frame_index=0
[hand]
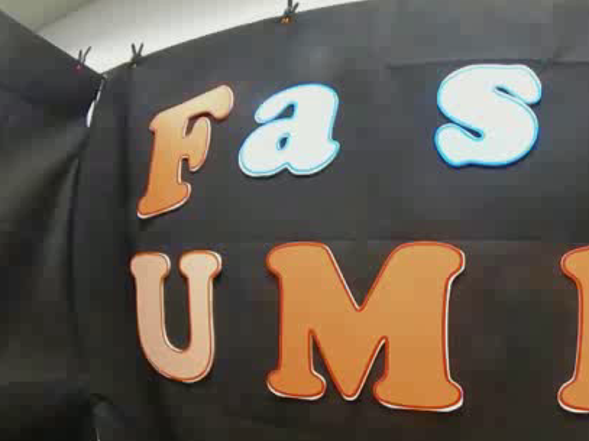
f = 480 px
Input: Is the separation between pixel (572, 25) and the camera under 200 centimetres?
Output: yes
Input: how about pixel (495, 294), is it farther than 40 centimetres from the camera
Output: yes
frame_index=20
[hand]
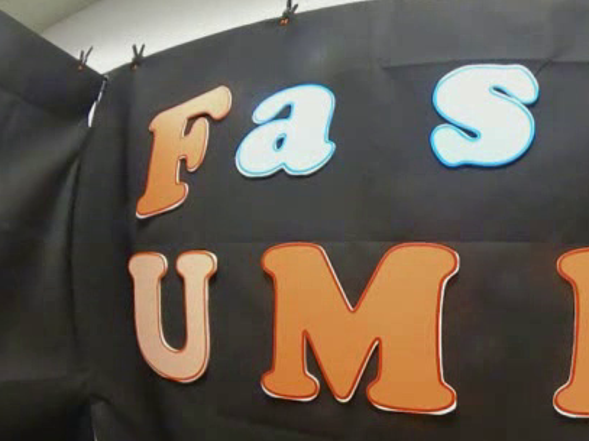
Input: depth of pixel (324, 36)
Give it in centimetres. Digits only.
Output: 96.3
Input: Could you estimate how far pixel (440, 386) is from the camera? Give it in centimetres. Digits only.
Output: 67.0
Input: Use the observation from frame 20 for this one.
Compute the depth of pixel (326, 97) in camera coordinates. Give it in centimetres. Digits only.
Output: 90.3
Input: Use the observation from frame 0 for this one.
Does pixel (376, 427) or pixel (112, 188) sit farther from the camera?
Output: pixel (112, 188)
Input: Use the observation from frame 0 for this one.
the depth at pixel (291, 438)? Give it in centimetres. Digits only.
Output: 78.3
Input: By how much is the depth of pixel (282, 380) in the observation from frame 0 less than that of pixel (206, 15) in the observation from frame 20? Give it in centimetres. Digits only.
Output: 44.7
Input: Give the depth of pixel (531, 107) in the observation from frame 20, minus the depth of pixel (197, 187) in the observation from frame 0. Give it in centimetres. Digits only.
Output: -27.4
